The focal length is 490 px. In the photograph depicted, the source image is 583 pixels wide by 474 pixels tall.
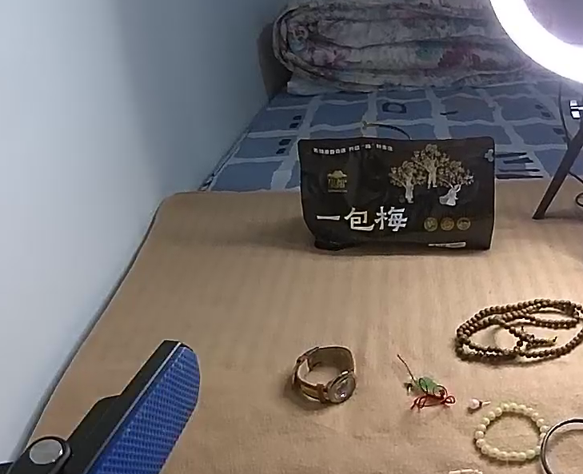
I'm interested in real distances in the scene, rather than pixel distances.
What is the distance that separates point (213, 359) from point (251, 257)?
0.592 ft

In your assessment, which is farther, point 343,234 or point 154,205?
point 154,205

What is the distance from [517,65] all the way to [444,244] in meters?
0.877

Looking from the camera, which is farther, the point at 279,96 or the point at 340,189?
the point at 279,96

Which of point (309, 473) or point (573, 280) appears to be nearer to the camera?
point (309, 473)

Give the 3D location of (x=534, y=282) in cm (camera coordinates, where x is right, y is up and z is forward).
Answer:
(27.5, -5.5, 51.3)

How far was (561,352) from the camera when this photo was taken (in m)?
0.413

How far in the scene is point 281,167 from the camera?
0.916 meters

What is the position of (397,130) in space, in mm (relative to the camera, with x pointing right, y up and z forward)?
(220, 226, 1010)

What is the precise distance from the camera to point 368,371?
45.2 cm

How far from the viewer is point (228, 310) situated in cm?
55.9

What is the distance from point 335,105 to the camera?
1208 mm

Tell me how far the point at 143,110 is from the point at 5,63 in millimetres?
299

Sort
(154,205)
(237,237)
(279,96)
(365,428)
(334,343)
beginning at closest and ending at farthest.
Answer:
(365,428)
(334,343)
(237,237)
(154,205)
(279,96)

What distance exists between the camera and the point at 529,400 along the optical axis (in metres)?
0.378

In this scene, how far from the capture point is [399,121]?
3.441 ft

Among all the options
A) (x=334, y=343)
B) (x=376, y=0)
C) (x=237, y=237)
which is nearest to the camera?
(x=334, y=343)

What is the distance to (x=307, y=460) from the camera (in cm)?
37.7

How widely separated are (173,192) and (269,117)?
0.472 m

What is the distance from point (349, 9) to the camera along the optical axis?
117.2cm

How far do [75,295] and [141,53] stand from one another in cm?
37.3

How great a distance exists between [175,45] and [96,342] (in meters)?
0.520

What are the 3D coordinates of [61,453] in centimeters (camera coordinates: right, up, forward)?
(-4.4, -3.9, 7.7)
